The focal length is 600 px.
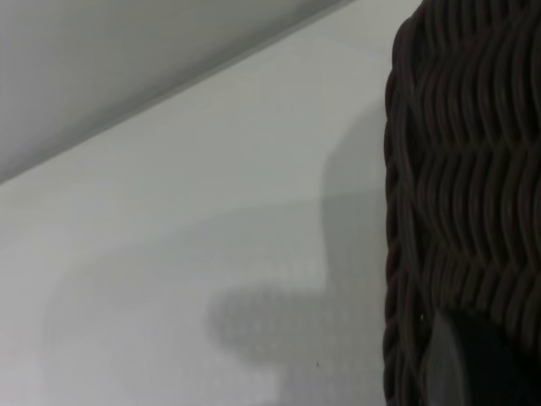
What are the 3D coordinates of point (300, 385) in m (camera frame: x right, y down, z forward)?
(0.014, 0.088, 0.287)

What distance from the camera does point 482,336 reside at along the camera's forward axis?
0.111 meters

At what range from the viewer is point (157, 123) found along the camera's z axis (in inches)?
13.23

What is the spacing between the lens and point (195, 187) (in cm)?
32.2

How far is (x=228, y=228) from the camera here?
12.34 inches

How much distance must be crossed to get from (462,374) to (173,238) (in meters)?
0.231

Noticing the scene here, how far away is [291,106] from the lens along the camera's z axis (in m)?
0.331

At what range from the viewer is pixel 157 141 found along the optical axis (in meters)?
0.332

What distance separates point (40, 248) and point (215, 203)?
0.097 metres

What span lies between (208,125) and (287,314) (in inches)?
4.47

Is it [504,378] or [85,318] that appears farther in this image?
[85,318]

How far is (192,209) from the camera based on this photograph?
0.319 metres

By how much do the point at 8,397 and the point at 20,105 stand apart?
155 millimetres

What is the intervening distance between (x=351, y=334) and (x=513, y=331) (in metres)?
0.183

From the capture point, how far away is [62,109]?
344mm

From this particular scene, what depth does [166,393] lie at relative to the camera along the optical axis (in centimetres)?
29.1

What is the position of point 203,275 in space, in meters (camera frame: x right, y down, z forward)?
(-0.034, 0.038, 0.307)

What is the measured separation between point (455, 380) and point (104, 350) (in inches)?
9.21

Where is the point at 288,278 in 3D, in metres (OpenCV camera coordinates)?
(0.009, 0.039, 0.303)

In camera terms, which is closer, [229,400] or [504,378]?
[504,378]
